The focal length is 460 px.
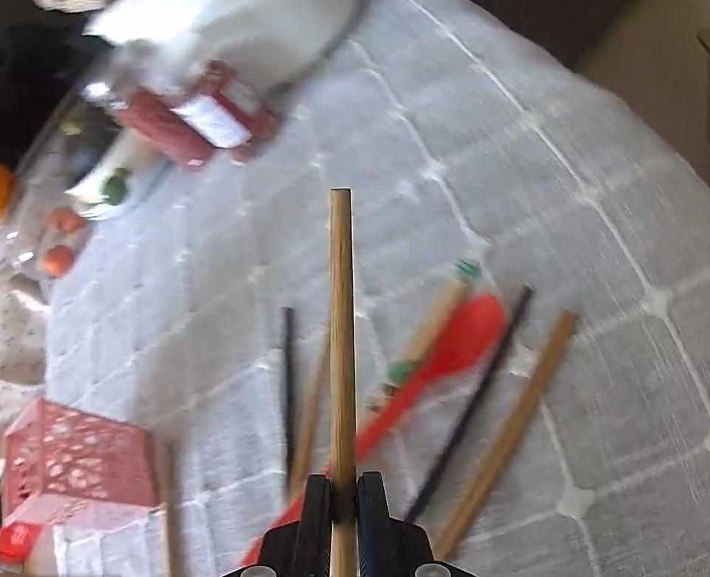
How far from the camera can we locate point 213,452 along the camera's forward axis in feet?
0.90

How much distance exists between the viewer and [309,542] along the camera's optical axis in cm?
8.1

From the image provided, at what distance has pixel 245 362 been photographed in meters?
0.29

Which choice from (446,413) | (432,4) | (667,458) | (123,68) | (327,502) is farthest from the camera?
(432,4)

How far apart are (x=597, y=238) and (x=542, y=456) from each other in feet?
0.37

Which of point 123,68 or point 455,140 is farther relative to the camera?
point 123,68

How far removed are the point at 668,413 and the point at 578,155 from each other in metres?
0.15

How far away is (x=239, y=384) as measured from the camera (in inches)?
11.35

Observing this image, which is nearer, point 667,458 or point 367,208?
point 667,458

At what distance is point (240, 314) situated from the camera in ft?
1.03

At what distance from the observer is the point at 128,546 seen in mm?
280

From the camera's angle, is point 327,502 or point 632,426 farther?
point 632,426

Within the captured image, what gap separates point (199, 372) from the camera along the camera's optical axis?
312 millimetres

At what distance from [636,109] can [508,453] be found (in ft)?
2.03

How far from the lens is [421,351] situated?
0.749 ft

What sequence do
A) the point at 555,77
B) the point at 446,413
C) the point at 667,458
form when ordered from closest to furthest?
the point at 667,458 → the point at 446,413 → the point at 555,77

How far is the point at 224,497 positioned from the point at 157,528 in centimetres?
7.4

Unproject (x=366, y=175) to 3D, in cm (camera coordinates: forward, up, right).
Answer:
(31.1, 7.9, 0.8)

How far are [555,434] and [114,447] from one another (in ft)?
0.93

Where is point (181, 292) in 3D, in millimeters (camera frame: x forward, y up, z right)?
(362, 0, -143)

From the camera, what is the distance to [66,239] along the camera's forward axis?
52.9 cm

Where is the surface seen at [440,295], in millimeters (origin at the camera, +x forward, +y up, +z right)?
(243, -3, 46)
